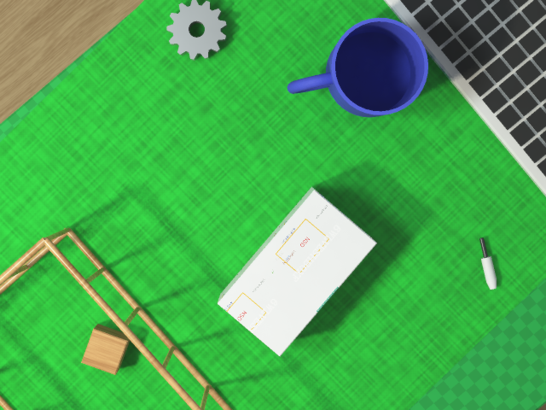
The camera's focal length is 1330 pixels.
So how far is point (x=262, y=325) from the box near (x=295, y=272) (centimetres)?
5.3 centimeters
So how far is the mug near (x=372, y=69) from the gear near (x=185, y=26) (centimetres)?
17.0 centimeters
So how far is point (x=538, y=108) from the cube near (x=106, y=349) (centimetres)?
43.6 centimeters
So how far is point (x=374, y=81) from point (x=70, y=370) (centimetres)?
37.6 centimeters
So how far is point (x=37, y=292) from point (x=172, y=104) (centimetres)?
20.8 centimeters
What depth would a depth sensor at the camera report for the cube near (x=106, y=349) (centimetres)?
116.7 centimeters
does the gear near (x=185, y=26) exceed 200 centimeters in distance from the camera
No
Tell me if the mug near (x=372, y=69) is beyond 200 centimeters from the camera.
No
